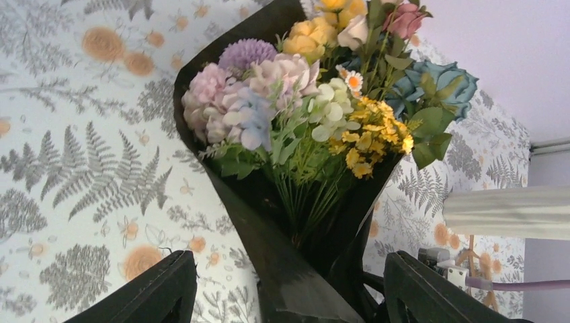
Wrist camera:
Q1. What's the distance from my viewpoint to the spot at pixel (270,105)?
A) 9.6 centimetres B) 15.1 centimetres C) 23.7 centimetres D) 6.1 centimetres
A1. C)

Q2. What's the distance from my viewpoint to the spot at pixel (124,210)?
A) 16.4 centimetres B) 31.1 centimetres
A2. B)

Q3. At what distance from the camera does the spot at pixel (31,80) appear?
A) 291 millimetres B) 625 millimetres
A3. A)

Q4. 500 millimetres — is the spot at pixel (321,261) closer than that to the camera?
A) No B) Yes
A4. B)

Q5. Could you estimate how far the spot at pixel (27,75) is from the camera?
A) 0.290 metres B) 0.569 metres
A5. A)

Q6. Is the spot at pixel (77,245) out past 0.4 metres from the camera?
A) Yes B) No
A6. B)

